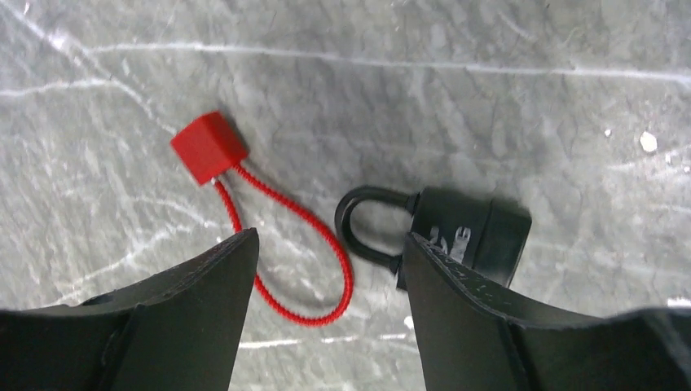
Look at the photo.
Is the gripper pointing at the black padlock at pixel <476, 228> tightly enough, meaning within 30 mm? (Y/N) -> N
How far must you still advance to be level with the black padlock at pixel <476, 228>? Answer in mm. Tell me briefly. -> About 7 mm.
